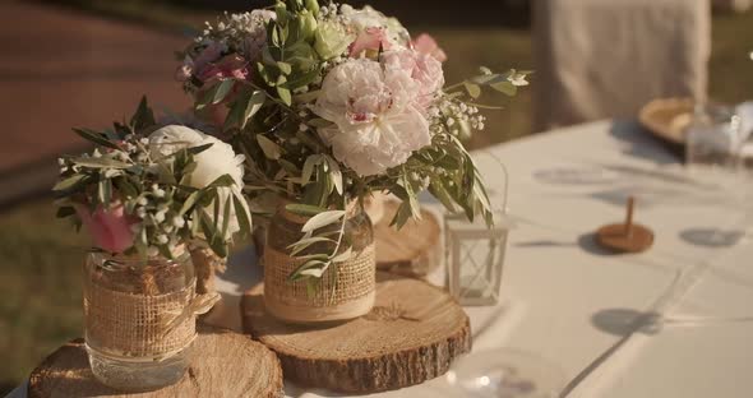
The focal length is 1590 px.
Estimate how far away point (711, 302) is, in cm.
173.0
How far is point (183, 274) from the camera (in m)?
1.404
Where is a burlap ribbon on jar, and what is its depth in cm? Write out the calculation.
Position in the image: (143, 322)
Endpoints: (86, 325), (211, 308)
Size in the image = sqrt((211 - 86)^2 + (325 - 308)^2) = 126 px
Physical size: about 11.1 cm
Distance = focal length * physical size / size in the image = 1590 * 11.1 / 126 = 140.1 cm
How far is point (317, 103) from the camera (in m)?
1.425
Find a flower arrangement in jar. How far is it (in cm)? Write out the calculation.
Position in the image: (148, 241)
Endpoints: (133, 389), (146, 103)
Size in the image = sqrt((146 - 133)^2 + (389 - 103)^2) = 286 px
Physical size: about 24.4 cm
Distance = focal length * physical size / size in the image = 1590 * 24.4 / 286 = 135.7 cm
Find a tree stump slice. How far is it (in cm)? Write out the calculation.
Position in the image: (369, 339)
Endpoints: (246, 332), (469, 332)
Size in the image = 469 - 246 = 223 px
Physical size: about 21.5 cm
Distance = focal length * physical size / size in the image = 1590 * 21.5 / 223 = 153.3 cm
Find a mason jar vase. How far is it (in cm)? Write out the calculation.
Position in the image: (138, 319)
Endpoints: (135, 257), (141, 390)
Size in the image = sqrt((141 - 135)^2 + (390 - 257)^2) = 133 px
Physical size: about 11.8 cm
Distance = focal length * physical size / size in the image = 1590 * 11.8 / 133 = 141.1 cm
